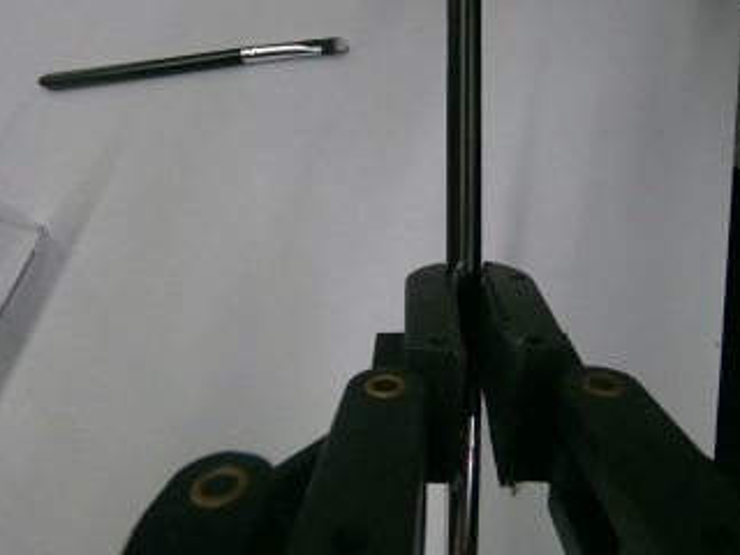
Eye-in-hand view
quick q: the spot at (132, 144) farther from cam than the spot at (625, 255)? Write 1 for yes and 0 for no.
1
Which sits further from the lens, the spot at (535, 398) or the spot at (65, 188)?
the spot at (65, 188)
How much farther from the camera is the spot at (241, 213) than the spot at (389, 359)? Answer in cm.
14.9 cm
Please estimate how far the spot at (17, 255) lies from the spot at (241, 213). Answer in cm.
9.6 cm
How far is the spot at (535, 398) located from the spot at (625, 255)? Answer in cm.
16.7 cm
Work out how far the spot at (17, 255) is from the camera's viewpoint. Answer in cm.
23.1 cm
